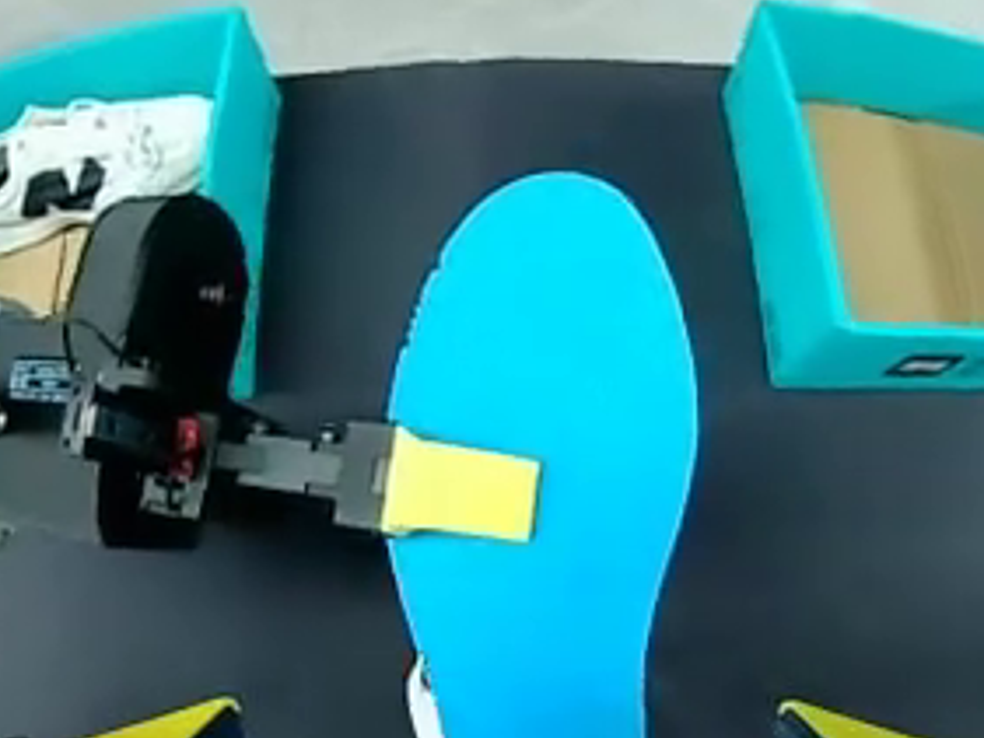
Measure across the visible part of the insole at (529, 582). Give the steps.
True size ≈ 7.3 cm
Edges: (397, 582), (663, 582)
Apparent size = 663 - 397 = 266 px
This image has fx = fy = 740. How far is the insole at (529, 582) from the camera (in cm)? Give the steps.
Distance = focal length × true size / apparent size = 740 × 7.3 / 266 = 20.3 cm
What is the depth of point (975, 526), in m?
0.553
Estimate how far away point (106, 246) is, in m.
0.190
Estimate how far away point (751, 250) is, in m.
0.596
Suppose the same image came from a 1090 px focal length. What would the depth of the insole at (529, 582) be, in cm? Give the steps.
Distance = focal length × true size / apparent size = 1090 × 7.3 / 266 = 29.9 cm
